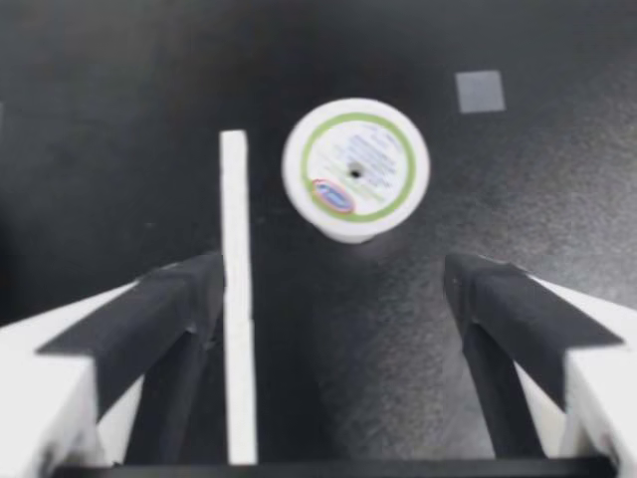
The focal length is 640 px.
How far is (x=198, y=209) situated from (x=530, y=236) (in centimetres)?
13.3

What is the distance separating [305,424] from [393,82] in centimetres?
14.3

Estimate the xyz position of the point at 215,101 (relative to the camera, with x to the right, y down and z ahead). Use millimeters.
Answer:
(-51, -56, 264)

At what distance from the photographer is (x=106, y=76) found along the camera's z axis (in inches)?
10.49

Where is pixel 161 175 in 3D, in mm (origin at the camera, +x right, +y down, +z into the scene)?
(-72, -25, 257)

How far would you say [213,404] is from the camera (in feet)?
0.781

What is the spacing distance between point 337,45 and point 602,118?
0.115 metres

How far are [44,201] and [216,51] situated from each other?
9.4cm

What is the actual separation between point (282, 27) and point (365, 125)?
77 millimetres

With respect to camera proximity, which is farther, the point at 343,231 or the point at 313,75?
the point at 313,75

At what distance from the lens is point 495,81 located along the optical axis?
26.7 cm

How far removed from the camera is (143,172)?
0.845ft

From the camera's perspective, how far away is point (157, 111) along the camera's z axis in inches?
10.37

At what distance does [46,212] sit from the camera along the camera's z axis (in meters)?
0.254

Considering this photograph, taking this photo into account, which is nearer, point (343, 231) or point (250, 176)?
point (343, 231)

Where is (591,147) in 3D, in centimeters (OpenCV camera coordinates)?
(10.4, -3.6, 26.1)

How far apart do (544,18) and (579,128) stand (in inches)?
2.05

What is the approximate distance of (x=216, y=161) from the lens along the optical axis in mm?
259

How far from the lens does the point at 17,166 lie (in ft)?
0.847

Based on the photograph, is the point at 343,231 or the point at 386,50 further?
the point at 386,50

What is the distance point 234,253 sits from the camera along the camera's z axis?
250 mm
